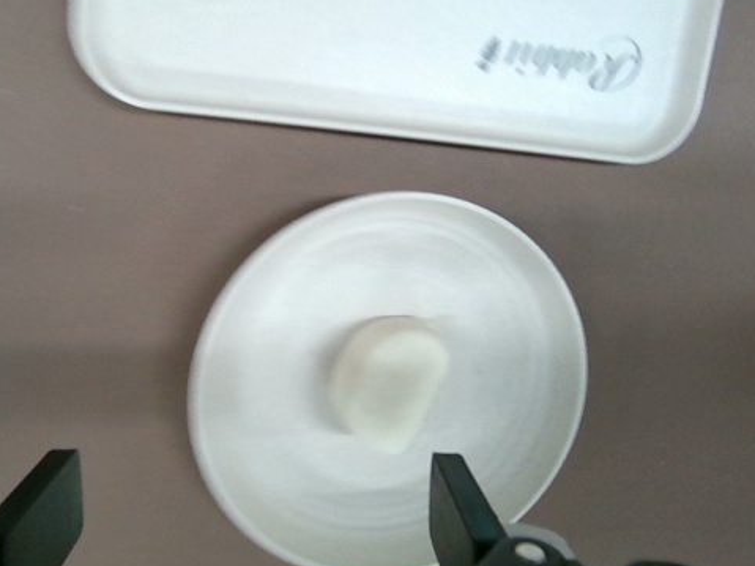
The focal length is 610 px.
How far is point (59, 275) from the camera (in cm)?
28.4
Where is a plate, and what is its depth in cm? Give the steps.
Location: (336, 505)
Opposite edges: (207, 485), (562, 280)
Size in pixels = √((562 - 207)² + (485 - 280)²) = 410 px
Real size ≈ 19.7 cm
Distance = focal length · real size / size in pixels = 610 · 19.7 / 410 = 29.3 cm
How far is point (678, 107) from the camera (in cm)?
31.0
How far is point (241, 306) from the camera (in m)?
0.280
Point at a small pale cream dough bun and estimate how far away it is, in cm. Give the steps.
Location: (391, 366)
Opposite edges: (358, 437), (413, 317)
Size in pixels = √((413 - 358)² + (437 - 317)²) = 132 px
Real size ≈ 6.4 cm
Distance = focal length · real size / size in pixels = 610 · 6.4 / 132 = 29.6 cm
